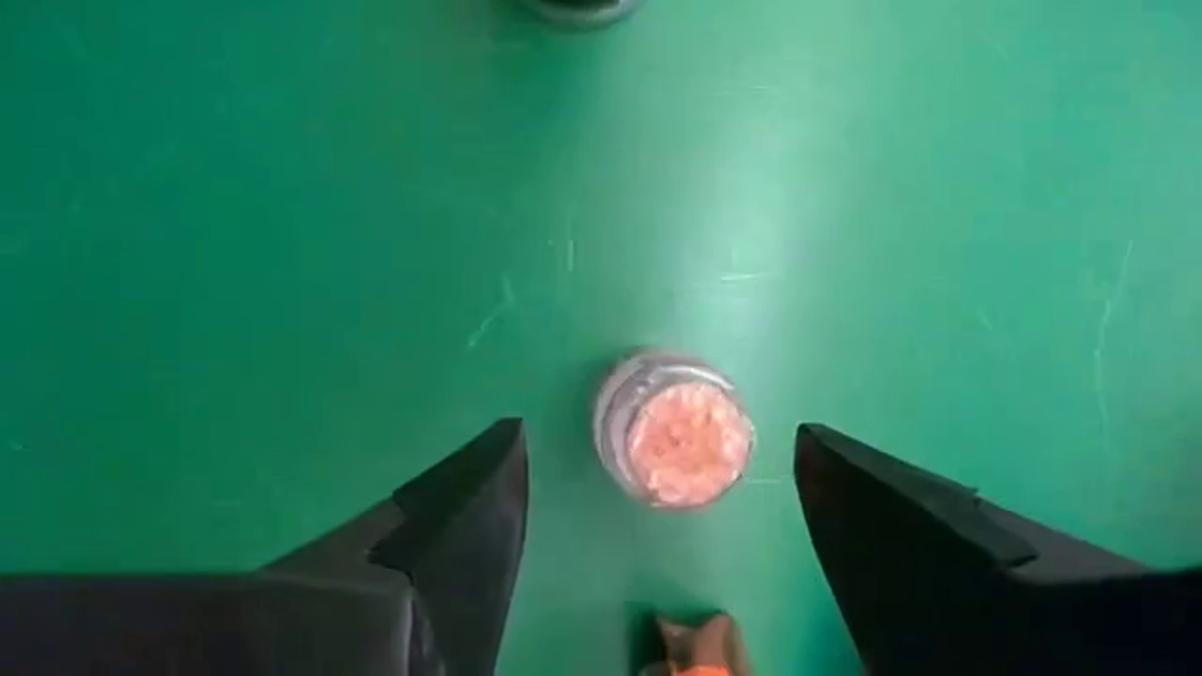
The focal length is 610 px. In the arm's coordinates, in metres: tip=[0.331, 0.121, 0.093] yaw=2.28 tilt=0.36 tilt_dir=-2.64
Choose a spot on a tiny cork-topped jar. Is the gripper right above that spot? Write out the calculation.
Tiny cork-topped jar: pixel (671, 430)
Going straight down, the gripper lands at: (635, 412)
Error right in the picture ≈ 0.010 m
Error up in the picture ≈ -0.004 m
Picture right, in the arm's axes = (cos(yaw), sin(yaw)) = (cos(2.28), sin(2.28)) = (-0.651, 0.759)
Picture up, in the arm's axes = (-sin(yaw), cos(yaw)) = (-0.759, -0.651)
Move = error right · picture right + error up · picture up = 0.010 · (-0.651, 0.759) + (-0.004) · (-0.759, -0.651) = (-0.003, 0.010) m
Goal = tip + move = (0.331, 0.121) + (-0.003, 0.010) = (0.328, 0.131) m
Length of the move = √((-0.003)² + 0.010²) = 0.010 m
Lined up (within 0.02 m)? 0.010 < 0.02, so yes
